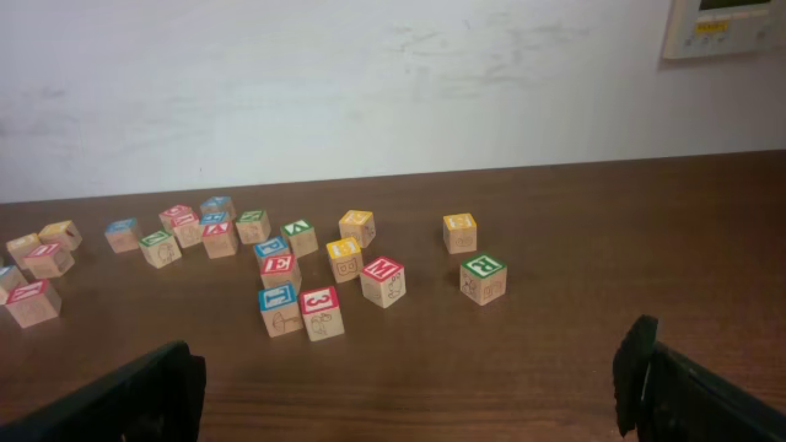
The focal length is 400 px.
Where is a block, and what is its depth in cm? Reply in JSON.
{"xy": [323, 321], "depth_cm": 33.0}
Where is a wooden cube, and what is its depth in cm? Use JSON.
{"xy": [383, 284], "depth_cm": 35.2}
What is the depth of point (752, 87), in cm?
54.3
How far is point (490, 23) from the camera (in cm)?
51.5
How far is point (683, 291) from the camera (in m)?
0.346
